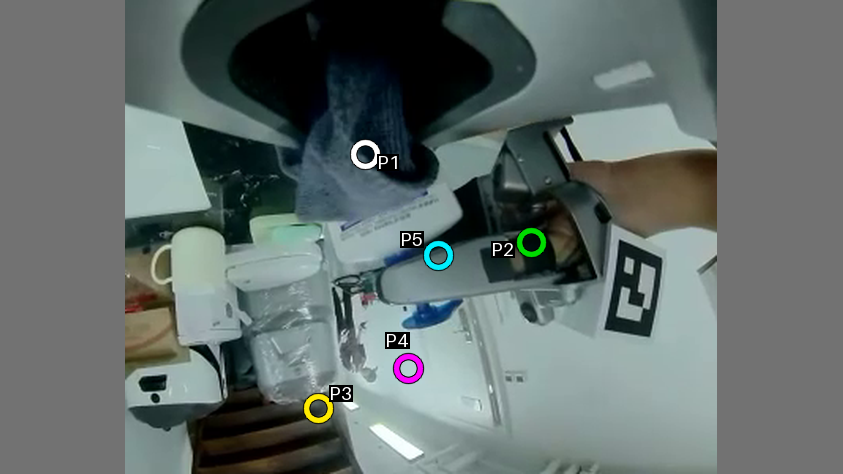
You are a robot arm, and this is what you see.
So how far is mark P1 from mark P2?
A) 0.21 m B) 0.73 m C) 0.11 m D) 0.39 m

C

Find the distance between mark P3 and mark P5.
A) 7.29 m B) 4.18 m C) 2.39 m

C

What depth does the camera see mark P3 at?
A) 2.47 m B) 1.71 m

B

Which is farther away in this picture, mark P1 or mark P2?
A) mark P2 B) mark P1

A

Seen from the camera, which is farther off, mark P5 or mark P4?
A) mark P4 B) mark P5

A

